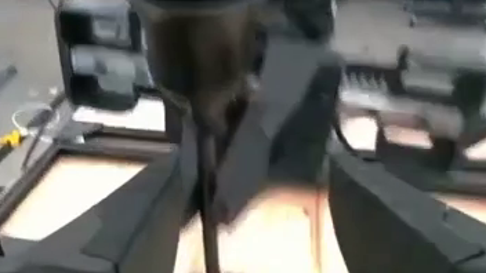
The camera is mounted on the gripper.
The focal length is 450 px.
**Question:** Quick one: fingertip distance to the stem at 207,207? Tell me briefly.
**Answer:** The stem at 207,207 sits 30 mm from the gripper's fingertips.

